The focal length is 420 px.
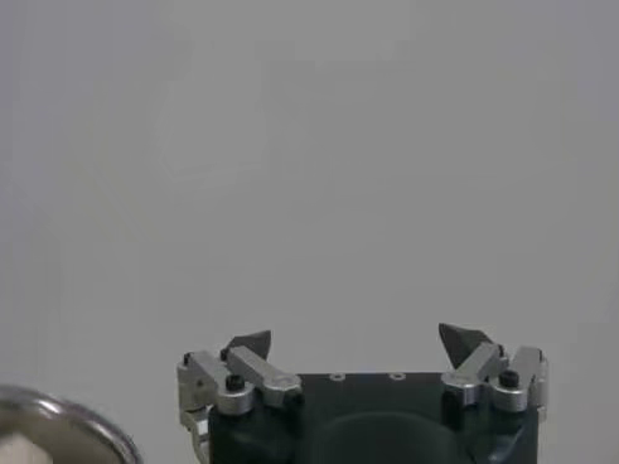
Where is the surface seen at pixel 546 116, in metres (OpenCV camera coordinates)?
(0.324, -0.158, 0.546)

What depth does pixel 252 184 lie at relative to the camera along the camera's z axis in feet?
2.187

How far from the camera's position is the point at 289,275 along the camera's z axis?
0.603m

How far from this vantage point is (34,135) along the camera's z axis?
2.854ft

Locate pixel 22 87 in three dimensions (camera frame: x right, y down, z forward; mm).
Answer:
(-604, -304, 918)

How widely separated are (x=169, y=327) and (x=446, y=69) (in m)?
0.570

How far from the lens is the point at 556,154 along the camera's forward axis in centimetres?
53.3

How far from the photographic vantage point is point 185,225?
702mm

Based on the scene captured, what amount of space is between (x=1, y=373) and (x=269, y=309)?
0.500 metres

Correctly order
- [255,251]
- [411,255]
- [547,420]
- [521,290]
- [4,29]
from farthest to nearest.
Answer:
[4,29] > [255,251] > [411,255] > [521,290] > [547,420]

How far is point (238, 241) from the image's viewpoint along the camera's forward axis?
0.656 m

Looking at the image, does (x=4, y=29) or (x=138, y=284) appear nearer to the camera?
(x=138, y=284)

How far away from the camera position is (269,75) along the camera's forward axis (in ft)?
2.311

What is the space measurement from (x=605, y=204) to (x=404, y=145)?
270mm

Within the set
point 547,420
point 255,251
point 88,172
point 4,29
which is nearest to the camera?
point 547,420

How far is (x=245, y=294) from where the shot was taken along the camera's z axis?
2.081ft

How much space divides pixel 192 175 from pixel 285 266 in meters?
0.243

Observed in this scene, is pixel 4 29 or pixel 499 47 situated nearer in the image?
pixel 499 47

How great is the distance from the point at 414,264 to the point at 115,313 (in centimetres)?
49.2

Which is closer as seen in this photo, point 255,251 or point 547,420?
point 547,420

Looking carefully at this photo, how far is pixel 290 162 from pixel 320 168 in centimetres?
5.3

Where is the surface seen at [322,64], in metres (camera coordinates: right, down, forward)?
(0.021, -0.267, 0.668)

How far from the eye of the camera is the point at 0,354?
2.461 feet
